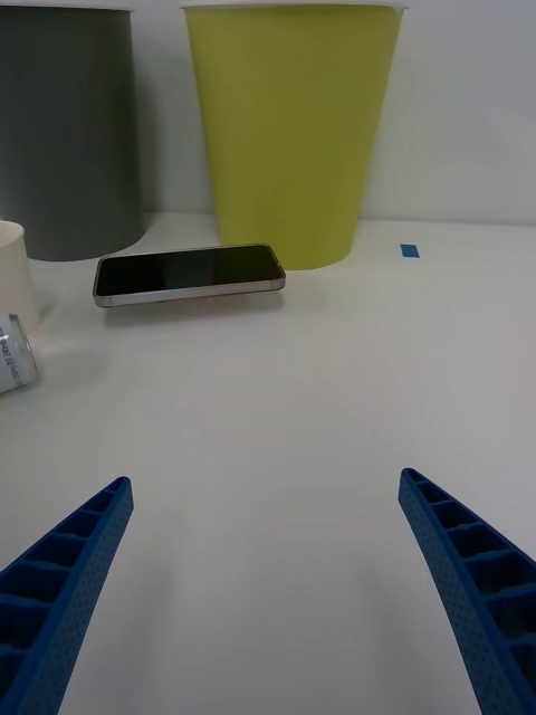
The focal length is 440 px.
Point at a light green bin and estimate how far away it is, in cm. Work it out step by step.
Position in the image: (294, 127)
Opposite edges: (294, 6), (299, 269)
Apparent span = sqrt((299 - 294)**2 + (269 - 6)**2) = 263 px
Real span ~ 22.5 cm
Depth = focal length * real span / apparent span = 440 * 22.5 / 263 = 37.6 cm
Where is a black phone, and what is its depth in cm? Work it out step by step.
Position in the image: (188, 272)
Opposite edges: (94, 284), (279, 264)
Apparent span = sqrt((279 - 94)**2 + (284 - 264)**2) = 186 px
Real span ~ 16.1 cm
Depth = focal length * real span / apparent span = 440 * 16.1 / 186 = 38.1 cm
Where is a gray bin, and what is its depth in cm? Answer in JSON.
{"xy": [66, 127], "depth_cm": 41.6}
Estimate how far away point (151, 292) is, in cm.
35.7
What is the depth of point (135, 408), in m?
0.302
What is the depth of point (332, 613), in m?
0.196
